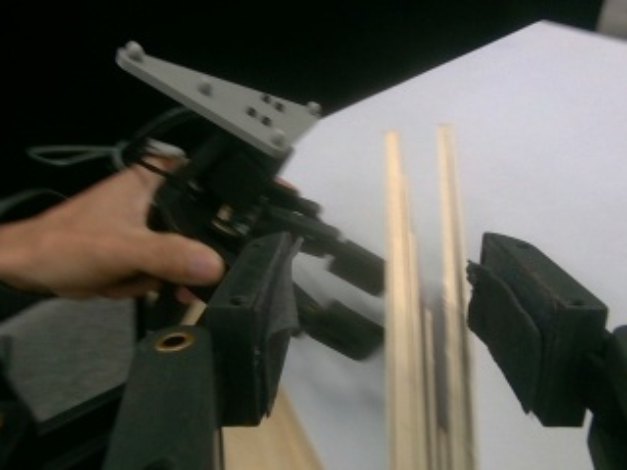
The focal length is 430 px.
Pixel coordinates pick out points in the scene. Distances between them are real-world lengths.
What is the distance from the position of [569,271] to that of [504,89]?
0.834 feet

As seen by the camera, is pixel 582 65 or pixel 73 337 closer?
pixel 582 65

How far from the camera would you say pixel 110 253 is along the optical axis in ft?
0.682

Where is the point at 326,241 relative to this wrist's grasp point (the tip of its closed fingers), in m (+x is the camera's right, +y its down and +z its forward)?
(-0.009, -0.002, 0.145)

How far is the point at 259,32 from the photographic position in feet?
3.436

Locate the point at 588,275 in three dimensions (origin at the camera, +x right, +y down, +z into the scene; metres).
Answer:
(0.175, 0.026, 0.257)

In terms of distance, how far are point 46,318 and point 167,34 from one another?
35.56 inches

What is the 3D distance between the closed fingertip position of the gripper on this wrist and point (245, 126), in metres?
0.115

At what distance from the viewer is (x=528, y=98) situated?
0.414 metres

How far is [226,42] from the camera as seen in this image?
102.7 centimetres

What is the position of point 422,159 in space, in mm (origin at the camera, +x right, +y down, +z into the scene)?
(100, -69, 384)

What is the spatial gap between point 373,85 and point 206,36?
495 mm

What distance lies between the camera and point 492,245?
0.092 meters

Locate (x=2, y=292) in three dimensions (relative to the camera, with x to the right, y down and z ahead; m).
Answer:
(-0.166, 0.031, 0.241)

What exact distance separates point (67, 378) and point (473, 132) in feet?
3.815

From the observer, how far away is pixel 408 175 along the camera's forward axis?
37.3cm

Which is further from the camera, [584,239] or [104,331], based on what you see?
[104,331]

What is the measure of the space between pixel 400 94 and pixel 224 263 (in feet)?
1.159

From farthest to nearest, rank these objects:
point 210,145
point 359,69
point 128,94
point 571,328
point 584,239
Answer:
point 359,69
point 128,94
point 584,239
point 210,145
point 571,328

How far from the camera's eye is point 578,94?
399 mm

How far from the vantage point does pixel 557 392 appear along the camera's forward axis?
0.070 metres

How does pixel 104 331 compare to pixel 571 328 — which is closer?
pixel 571 328

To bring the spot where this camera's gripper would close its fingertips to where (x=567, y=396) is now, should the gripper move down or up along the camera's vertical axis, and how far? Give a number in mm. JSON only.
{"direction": "down", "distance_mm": 21}

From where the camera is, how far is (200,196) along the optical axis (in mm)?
218

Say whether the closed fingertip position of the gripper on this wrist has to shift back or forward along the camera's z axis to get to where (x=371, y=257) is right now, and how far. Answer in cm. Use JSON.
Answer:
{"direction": "forward", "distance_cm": 15.0}

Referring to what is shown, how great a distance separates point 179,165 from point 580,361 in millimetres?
199

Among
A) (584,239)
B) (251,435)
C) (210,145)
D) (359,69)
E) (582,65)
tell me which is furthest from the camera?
(359,69)
